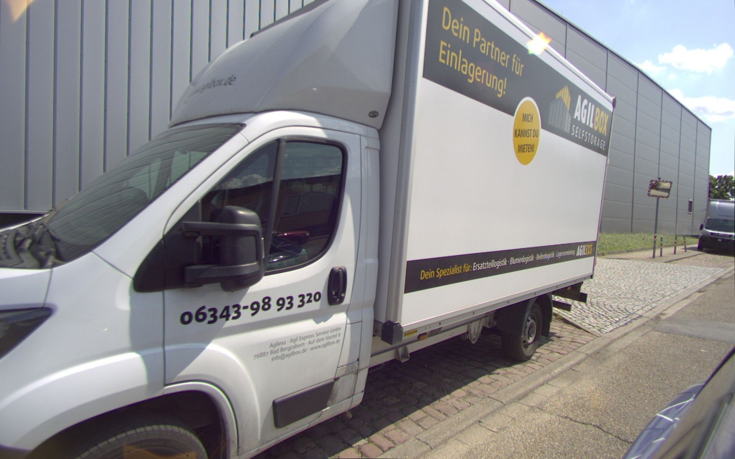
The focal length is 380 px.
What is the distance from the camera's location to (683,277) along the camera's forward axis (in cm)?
1092

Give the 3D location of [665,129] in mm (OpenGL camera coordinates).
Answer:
(22102, 6706, -27751)

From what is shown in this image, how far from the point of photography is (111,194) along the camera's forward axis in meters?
3.00

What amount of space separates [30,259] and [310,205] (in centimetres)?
122

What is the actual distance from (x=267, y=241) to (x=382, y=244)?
97 centimetres

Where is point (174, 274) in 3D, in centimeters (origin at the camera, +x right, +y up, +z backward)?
(-161, -40, -325)

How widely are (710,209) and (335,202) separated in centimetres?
3179

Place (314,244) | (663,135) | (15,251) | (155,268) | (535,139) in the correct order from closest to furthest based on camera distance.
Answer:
(15,251) < (314,244) < (155,268) < (535,139) < (663,135)

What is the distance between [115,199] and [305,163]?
73.5 inches

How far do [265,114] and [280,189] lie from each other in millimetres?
375

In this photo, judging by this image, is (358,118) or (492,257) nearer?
(358,118)

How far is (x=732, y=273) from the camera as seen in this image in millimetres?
12679

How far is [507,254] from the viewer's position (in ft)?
11.3

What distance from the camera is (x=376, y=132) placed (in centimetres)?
245

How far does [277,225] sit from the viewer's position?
6.62ft

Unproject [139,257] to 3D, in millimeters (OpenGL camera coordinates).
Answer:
(-921, -129, -1572)

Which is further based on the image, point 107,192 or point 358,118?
point 107,192

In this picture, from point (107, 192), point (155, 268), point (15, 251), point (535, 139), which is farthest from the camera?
point (535, 139)

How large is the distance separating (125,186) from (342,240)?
6.61ft

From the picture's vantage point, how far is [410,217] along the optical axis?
8.03 feet

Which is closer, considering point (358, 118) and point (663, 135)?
point (358, 118)

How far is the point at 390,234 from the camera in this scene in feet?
8.43

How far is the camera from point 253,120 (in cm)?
191
